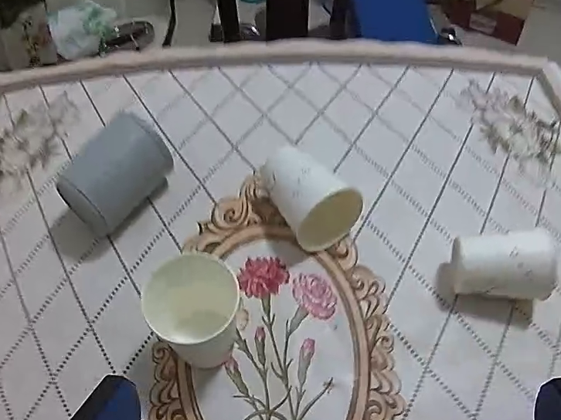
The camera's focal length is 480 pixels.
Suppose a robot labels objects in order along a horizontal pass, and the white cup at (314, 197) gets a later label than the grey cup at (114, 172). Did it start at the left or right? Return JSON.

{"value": "left"}

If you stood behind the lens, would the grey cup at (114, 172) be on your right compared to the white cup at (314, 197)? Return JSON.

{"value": "no"}

